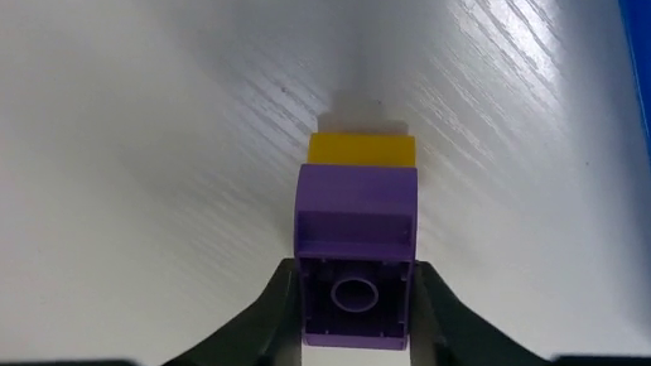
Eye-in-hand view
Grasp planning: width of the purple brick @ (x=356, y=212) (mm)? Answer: Roughly 31 mm.
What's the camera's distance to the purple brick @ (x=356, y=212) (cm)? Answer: Roughly 12.8 cm.
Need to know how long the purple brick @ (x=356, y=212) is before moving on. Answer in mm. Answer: Roughly 52 mm.
